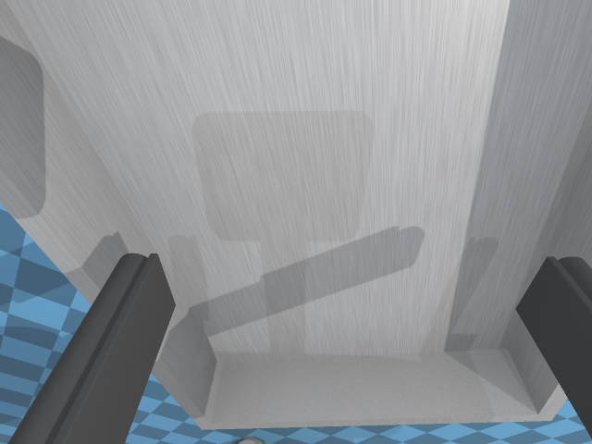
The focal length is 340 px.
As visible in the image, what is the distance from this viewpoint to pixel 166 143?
91 mm

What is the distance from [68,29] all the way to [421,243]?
108 millimetres

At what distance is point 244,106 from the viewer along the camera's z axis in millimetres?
84

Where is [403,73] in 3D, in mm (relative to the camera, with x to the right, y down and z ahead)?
(24, -34, 78)

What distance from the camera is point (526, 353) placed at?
131mm

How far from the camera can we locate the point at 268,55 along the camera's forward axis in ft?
0.251

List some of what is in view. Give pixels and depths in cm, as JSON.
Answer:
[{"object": "tray", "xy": [313, 191], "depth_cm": 9.9}]

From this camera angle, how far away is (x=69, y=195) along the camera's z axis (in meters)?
0.083

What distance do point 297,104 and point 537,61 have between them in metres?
0.053

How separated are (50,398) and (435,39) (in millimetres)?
96

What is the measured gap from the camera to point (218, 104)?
3.30 inches

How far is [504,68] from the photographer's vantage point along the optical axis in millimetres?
76

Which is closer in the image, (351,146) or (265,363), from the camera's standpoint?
(351,146)

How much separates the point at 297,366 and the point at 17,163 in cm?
13.1

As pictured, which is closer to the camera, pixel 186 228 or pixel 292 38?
pixel 292 38

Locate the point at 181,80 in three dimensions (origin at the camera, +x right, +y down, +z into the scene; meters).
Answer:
(-0.027, -0.033, 0.081)

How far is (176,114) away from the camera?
8.6 cm

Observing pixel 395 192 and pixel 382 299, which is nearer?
pixel 395 192
